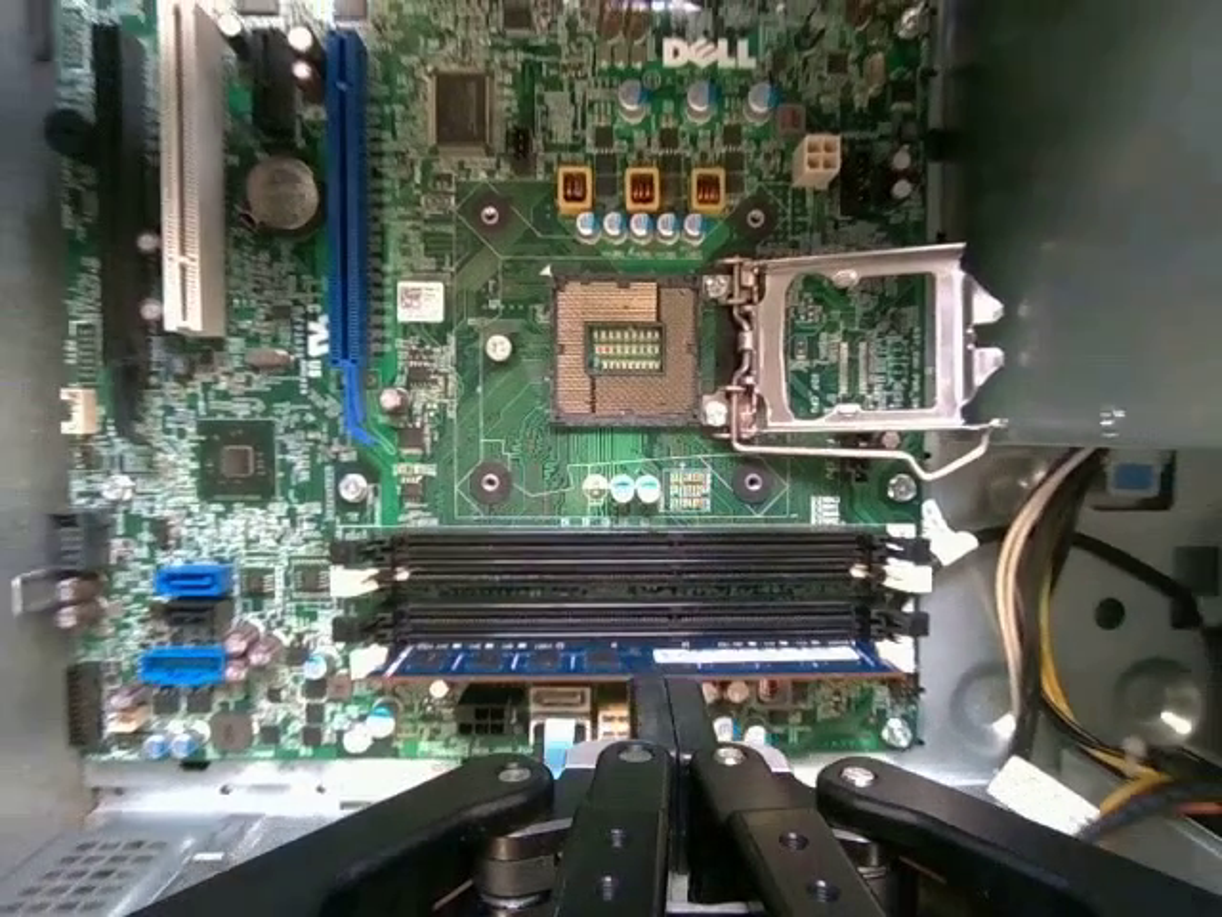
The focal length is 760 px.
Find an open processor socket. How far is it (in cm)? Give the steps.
Position in the image: (621, 342)
Edge pixels: (626, 281), (626, 425)
Apparent span = 425 − 281 = 144 px
Actual span ≈ 4.0 cm
Distance = focal length × actual span ÷ apparent span = 760 × 4.0 ÷ 144 = 21.1 cm
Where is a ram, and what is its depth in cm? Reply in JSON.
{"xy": [573, 660], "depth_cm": 20.2}
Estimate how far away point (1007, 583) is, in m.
0.22
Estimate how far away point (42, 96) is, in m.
0.20
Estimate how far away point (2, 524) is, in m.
0.19
